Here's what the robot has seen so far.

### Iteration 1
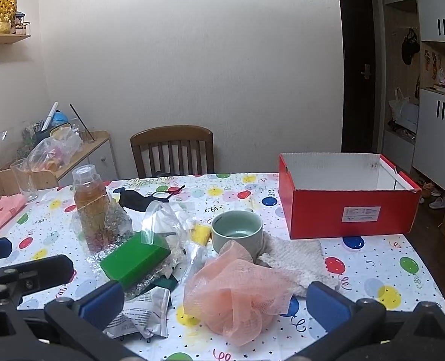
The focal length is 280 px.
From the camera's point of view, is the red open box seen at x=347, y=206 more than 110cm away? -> Nope.

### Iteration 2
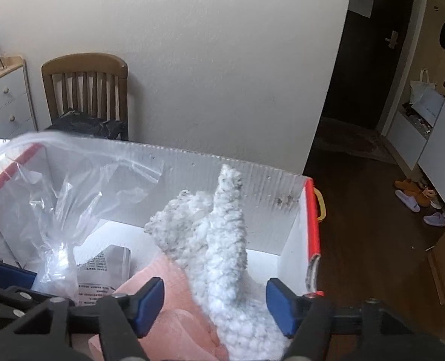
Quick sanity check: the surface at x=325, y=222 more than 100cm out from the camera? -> Yep.

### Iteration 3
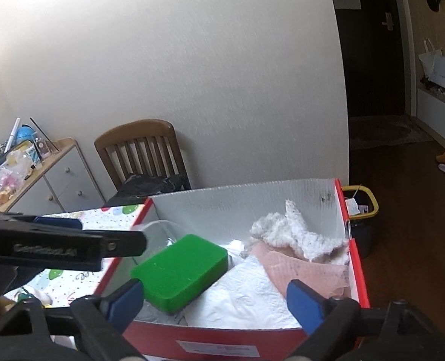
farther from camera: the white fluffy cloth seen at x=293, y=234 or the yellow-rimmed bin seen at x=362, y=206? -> The yellow-rimmed bin.
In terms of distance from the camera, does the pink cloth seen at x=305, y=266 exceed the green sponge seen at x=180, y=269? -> Nope.
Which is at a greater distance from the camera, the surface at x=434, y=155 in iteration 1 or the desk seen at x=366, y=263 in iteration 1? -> The surface at x=434, y=155 in iteration 1.
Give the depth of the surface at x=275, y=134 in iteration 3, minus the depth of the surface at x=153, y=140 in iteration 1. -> -25.2cm.
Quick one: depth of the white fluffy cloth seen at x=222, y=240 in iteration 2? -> 14.3cm.
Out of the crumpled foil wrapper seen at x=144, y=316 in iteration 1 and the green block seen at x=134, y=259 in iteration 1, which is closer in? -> The crumpled foil wrapper.
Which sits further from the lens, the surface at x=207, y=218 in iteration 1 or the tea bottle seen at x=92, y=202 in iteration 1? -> The surface at x=207, y=218 in iteration 1.
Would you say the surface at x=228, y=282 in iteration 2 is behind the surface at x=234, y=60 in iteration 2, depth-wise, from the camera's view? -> Nope.
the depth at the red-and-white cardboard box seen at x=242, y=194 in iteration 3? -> 39.6cm.
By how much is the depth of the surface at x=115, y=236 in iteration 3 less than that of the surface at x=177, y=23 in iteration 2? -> 72.4cm.
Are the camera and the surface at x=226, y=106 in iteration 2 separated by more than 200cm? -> Nope.
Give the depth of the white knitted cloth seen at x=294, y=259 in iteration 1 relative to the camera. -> 48.1cm.
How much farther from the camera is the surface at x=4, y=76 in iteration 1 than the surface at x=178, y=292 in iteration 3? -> 69.0cm.
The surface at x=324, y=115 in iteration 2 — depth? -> 259.0cm.
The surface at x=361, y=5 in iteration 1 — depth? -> 247.6cm.
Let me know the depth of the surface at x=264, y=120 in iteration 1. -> 147.3cm.
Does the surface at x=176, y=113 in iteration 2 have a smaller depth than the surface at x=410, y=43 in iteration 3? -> Yep.
